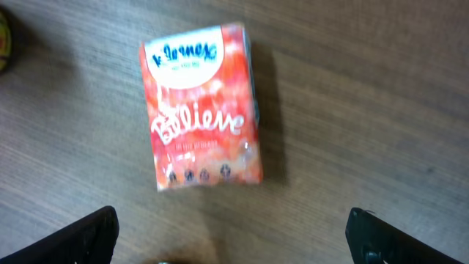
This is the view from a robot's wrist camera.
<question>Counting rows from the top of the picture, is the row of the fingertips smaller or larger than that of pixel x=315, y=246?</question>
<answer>smaller</answer>
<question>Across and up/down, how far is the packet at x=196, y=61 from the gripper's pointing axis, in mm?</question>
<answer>left: 16mm; up: 55mm</answer>
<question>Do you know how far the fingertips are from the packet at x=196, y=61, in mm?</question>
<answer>about 69mm</answer>
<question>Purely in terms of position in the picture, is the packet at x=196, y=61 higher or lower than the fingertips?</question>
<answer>higher</answer>
